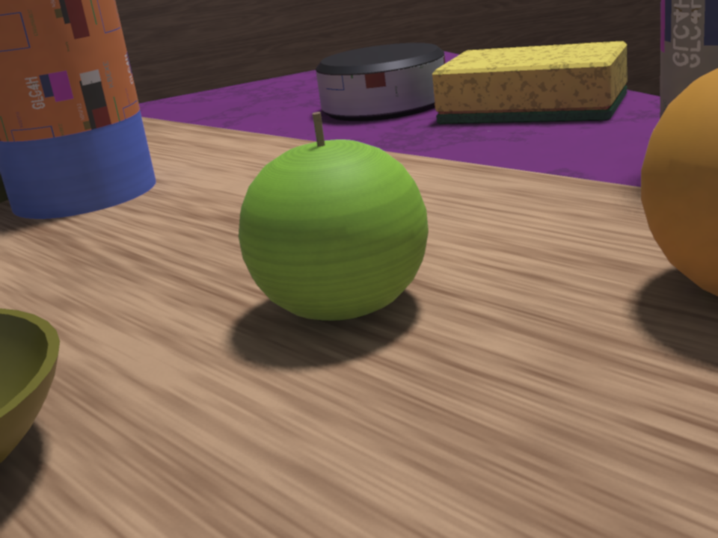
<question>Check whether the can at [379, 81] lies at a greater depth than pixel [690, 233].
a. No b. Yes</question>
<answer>b</answer>
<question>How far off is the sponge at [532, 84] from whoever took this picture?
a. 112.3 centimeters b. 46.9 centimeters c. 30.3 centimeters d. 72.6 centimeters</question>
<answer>b</answer>
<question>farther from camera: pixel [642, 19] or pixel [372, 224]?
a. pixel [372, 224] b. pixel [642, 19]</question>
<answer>b</answer>
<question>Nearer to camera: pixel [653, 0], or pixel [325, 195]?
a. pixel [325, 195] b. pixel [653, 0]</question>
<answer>a</answer>
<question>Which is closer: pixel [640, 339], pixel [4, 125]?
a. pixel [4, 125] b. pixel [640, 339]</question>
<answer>b</answer>
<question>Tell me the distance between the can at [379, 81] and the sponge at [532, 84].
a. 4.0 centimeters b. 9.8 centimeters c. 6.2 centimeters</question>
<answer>b</answer>
